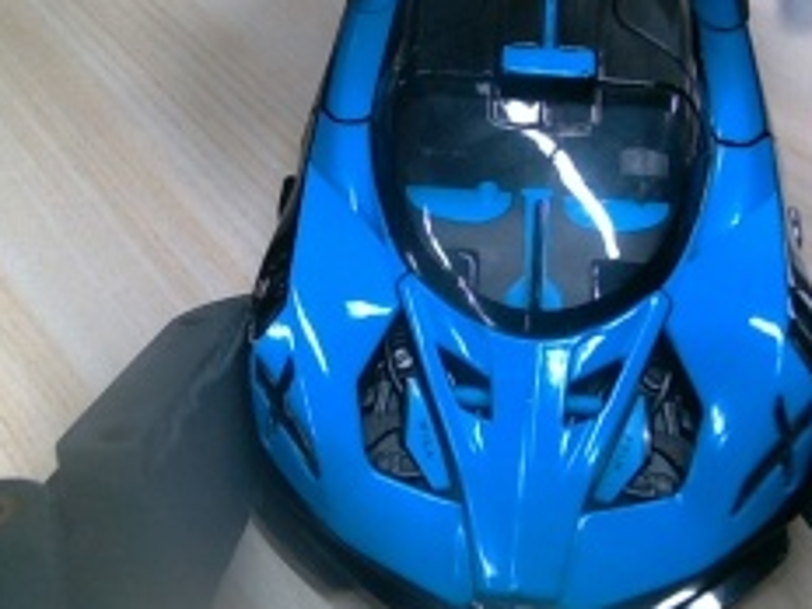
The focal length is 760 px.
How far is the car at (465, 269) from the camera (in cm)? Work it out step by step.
True size ≈ 6.2 cm
Edges: (264, 269), (799, 269)
Apparent size = 799 - 264 = 535 px
Distance from the camera = focal length * true size / apparent size = 760 * 6.2 / 535 = 8.8 cm
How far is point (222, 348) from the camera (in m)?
0.077
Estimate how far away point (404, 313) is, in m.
0.090
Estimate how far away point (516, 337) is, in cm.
8.8
